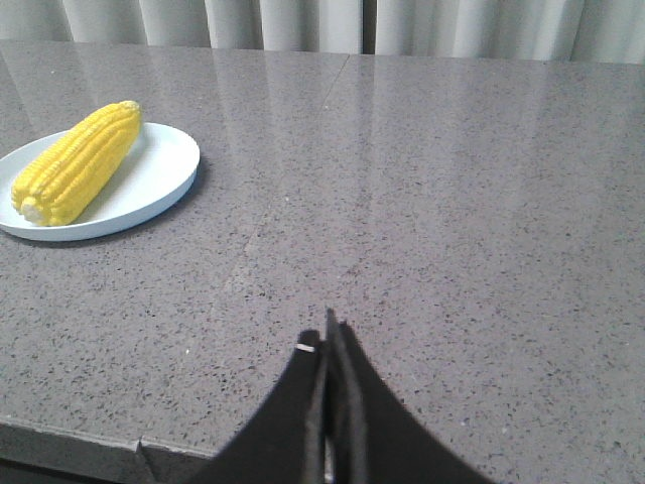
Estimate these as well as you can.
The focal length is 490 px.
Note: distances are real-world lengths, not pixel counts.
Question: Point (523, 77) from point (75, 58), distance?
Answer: 644 mm

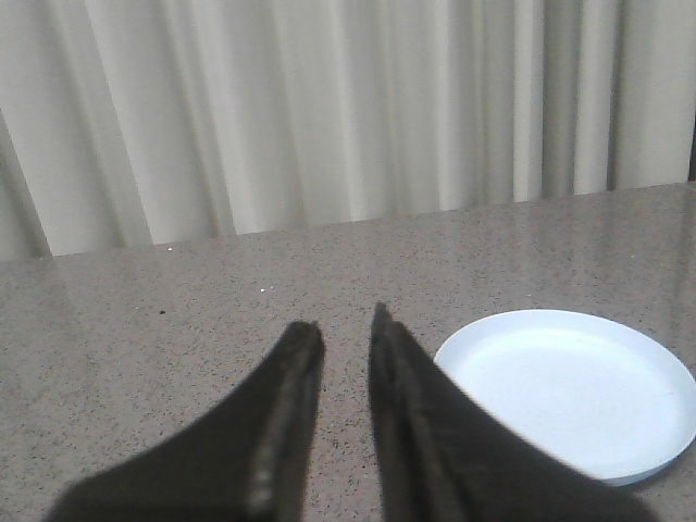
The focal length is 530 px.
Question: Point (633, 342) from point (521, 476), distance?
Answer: 427 mm

